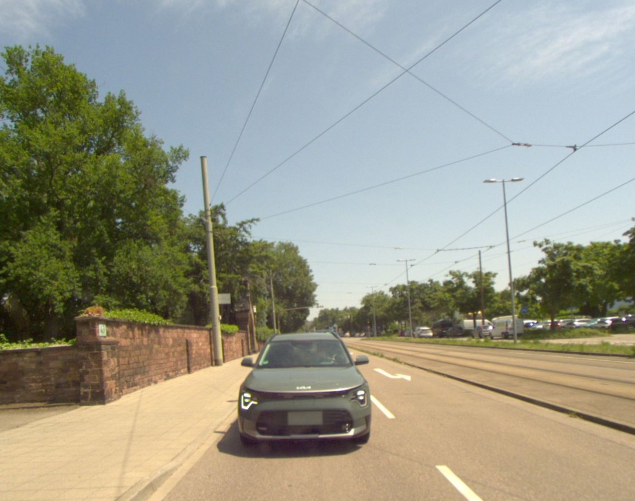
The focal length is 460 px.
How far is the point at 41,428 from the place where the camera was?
8293mm

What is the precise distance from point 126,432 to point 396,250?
18.3m

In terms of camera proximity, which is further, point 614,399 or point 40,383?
point 40,383

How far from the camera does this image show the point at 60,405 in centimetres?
1040

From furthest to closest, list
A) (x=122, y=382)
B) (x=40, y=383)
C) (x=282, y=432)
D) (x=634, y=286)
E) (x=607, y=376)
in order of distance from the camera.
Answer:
(x=634, y=286) > (x=607, y=376) > (x=122, y=382) > (x=40, y=383) > (x=282, y=432)

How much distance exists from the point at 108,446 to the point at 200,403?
407cm

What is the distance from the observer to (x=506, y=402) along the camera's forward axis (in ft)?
32.5

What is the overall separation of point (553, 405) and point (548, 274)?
36621 mm

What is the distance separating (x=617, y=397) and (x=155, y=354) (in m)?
12.5

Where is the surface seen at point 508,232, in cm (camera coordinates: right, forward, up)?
(1141, 2822, 90)

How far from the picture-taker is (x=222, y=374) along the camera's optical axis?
688 inches

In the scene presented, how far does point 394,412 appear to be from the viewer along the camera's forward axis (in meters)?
8.91

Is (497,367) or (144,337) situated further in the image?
(497,367)

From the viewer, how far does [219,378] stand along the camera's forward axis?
53.6 ft

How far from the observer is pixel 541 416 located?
811 cm

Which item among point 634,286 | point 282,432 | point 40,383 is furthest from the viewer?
point 634,286

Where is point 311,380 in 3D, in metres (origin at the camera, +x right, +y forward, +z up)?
(-0.09, 6.23, -1.84)

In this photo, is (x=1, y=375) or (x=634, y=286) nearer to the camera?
(x=1, y=375)

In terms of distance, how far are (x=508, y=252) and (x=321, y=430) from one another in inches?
1093

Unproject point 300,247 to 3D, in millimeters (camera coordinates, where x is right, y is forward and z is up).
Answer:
(-3010, 81491, 101)

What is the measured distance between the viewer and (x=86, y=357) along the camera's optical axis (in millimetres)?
10205

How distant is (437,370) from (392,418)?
29.2 ft

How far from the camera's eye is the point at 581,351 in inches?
747
